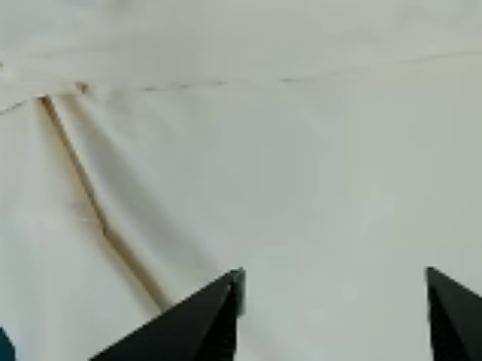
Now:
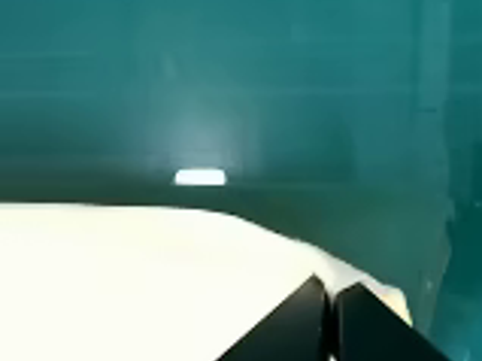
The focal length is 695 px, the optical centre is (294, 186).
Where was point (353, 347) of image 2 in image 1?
on the gripper
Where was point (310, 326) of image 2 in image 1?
on the gripper
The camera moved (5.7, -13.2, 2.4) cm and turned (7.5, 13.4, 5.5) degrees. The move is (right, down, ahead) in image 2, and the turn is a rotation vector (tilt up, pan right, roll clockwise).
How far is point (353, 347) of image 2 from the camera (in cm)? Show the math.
In image 1: it moves with the camera, so can't triangulate
Depth by eye: about 12.5 cm
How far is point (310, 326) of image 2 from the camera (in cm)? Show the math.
In image 1: it moves with the camera, so can't triangulate
Depth by eye: about 13.2 cm
